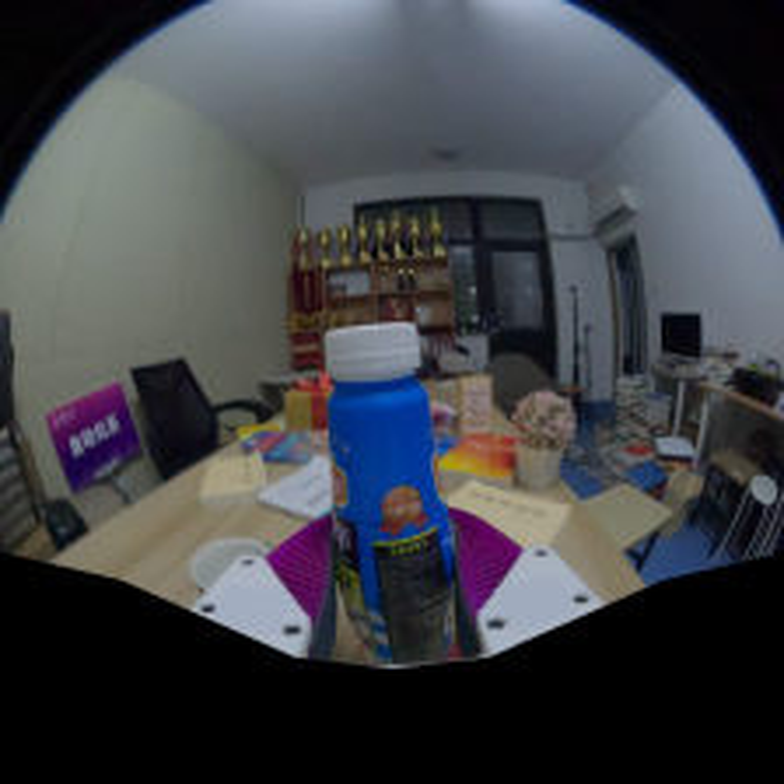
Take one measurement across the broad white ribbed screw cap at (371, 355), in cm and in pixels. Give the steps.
True span ≈ 1.8 cm
Endpoints: (371, 323), (371, 379)
Span in pixels = 379 − 323 = 56 px
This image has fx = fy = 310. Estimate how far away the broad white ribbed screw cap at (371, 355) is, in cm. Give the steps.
Distance = focal length × true span / span in pixels = 310 × 1.8 / 56 = 10.0 cm
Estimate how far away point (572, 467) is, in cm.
201.5
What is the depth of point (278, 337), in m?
3.125
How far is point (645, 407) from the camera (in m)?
1.540
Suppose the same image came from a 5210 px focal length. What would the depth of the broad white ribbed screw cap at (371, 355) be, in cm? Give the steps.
Distance = focal length × true span / span in pixels = 5210 × 1.8 / 56 = 167.5 cm
